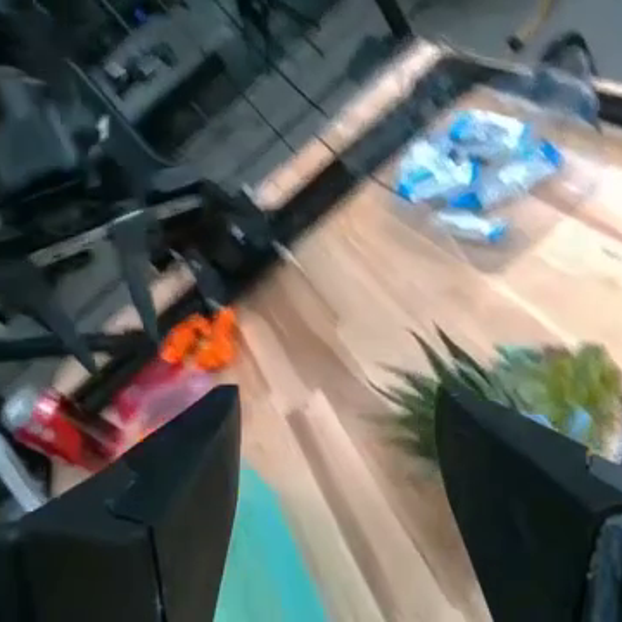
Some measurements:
Question: Along the approach direction, how far must the gripper still advance to reach the small plant seen at (555,382)?
Answer: Approximately 187 millimeters.

Question: How much do the fingers need to go left or right to get in line with the small plant seen at (555,382)?
Answer: Right by 138 millimeters.

